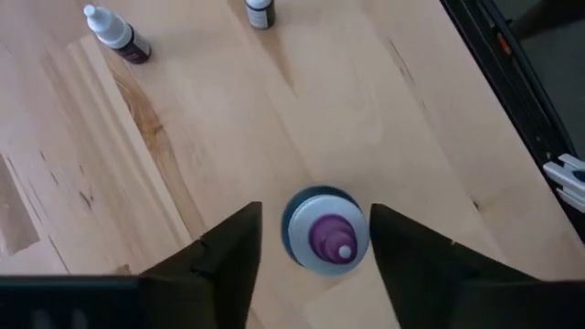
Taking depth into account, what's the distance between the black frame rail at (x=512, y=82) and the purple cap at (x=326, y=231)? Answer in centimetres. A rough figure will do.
19 centimetres.
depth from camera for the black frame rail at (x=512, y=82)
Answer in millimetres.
202 millimetres.
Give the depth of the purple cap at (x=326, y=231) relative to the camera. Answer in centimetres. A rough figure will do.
9 centimetres.
